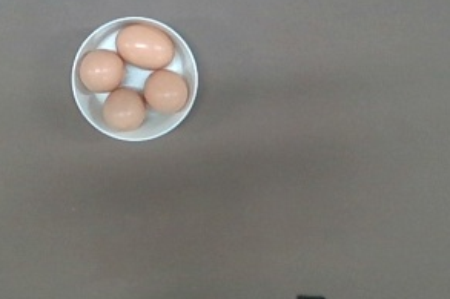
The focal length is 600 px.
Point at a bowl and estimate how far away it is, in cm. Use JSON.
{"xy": [155, 124], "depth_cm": 58.2}
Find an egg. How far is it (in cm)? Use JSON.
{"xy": [146, 45], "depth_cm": 56.1}
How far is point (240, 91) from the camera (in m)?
0.614
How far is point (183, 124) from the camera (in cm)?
62.0
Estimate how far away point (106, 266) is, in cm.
64.9
